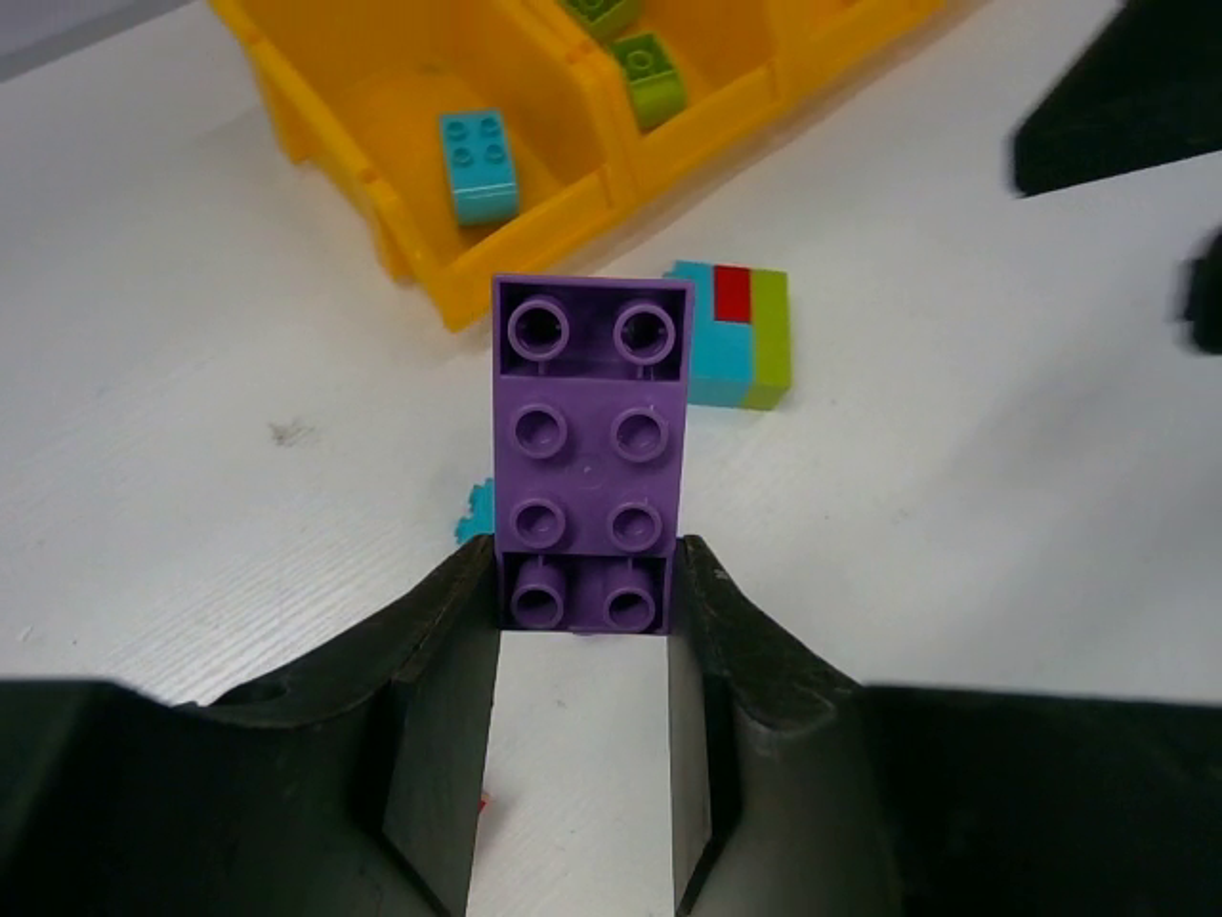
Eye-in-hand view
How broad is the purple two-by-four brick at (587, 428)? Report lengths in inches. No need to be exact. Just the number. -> 1
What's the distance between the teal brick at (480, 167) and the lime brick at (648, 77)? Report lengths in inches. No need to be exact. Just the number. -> 5
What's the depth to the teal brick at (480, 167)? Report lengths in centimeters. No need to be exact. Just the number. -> 36
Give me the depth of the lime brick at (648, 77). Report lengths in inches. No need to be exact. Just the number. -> 16
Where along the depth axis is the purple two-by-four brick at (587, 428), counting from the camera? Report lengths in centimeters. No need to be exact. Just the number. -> 12
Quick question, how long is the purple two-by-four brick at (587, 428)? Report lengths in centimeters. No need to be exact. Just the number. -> 6
